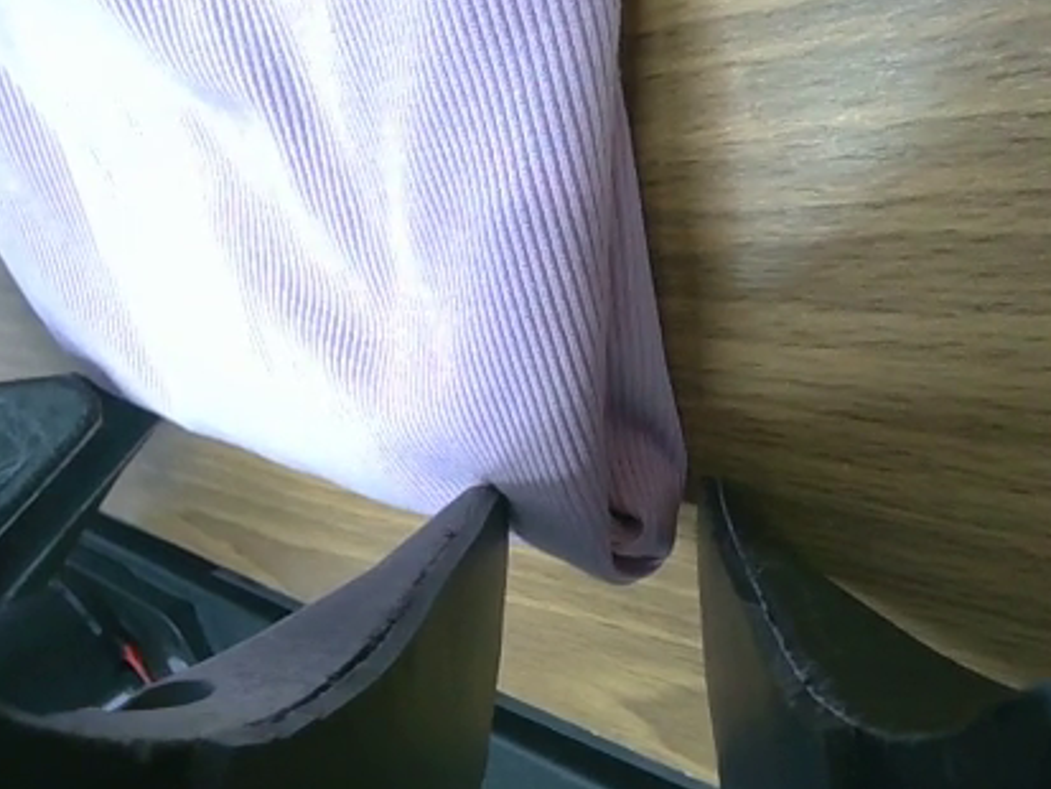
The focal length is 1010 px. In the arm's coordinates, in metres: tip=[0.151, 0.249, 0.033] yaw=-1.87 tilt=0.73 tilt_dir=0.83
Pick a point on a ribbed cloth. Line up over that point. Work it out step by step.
Ribbed cloth: pixel (255, 34)
Where the gripper would land: (600, 509)
Gap right in the picture ≈ -0.053 m
Gap up in the picture ≈ 0.063 m
Picture right, in the arm's axes = (cos(yaw), sin(yaw)) = (cos(-1.87), sin(-1.87)) = (-0.295, -0.956)
Picture up, in the arm's axes = (-sin(yaw), cos(yaw)) = (0.956, -0.295)
Move = gap right × picture right + gap up × picture up = -0.053 × (-0.295, -0.956) + 0.063 × (0.956, -0.295) = (0.076, 0.032) m
Goal = tip + move = (0.151, 0.249) + (0.076, 0.032) = (0.227, 0.281) m
Distance to move = √(0.076² + 0.032²) = 0.082 m
Lined up before the move (within 0.02 m)? 0.082 ≥ 0.02, so no
